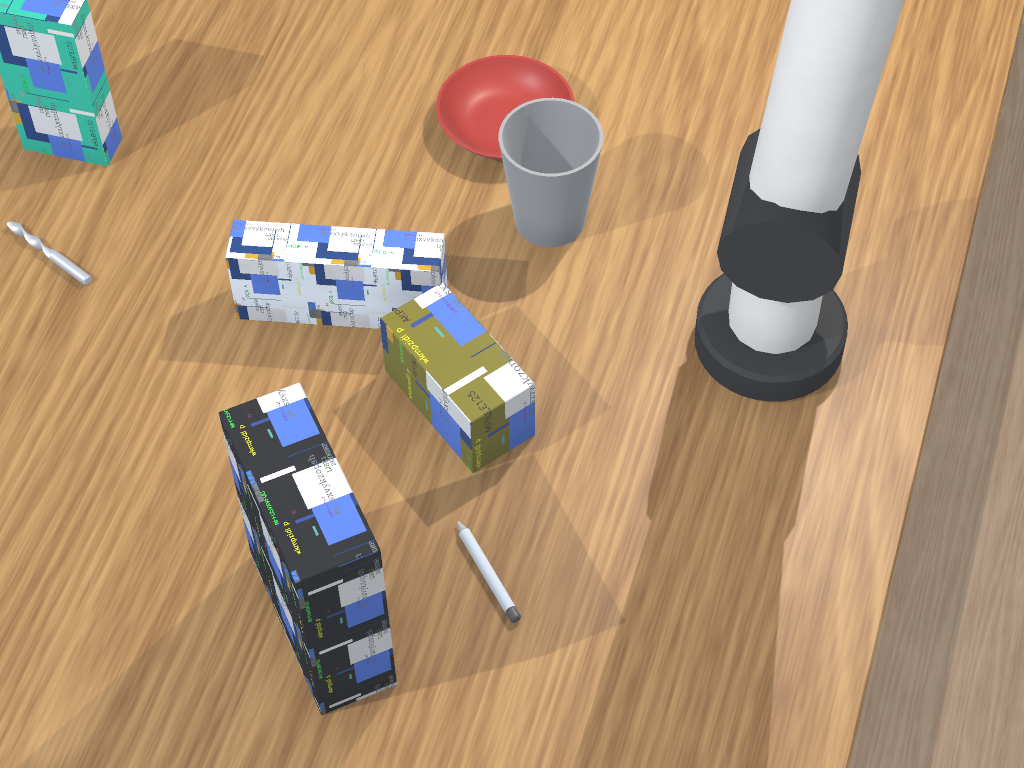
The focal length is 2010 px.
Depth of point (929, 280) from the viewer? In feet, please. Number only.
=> 6
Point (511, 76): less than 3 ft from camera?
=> no
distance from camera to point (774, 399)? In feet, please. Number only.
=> 5
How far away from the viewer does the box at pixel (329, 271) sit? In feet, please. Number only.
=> 5
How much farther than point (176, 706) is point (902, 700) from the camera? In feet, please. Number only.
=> 3
